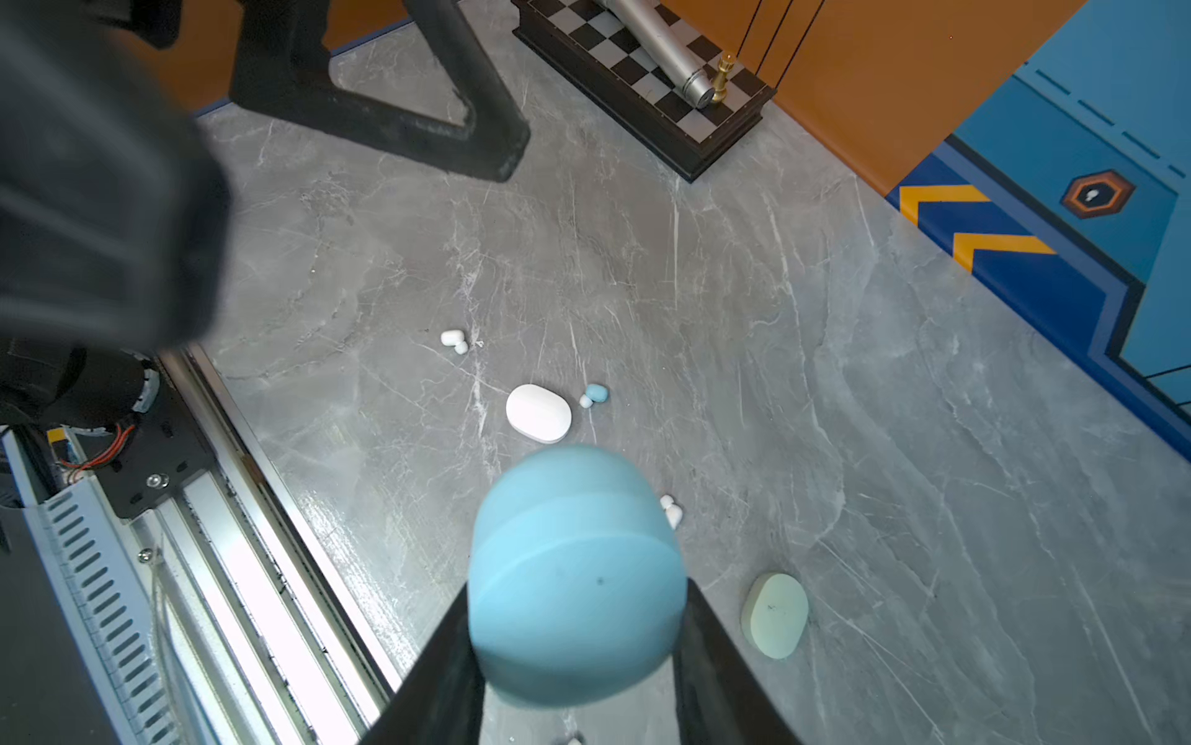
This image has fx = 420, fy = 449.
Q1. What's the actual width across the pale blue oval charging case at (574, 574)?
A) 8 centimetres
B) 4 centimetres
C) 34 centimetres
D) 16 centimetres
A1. B)

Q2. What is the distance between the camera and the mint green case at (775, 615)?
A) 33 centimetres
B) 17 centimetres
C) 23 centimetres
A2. A)

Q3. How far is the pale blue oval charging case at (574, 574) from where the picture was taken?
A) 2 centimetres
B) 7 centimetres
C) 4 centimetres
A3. B)

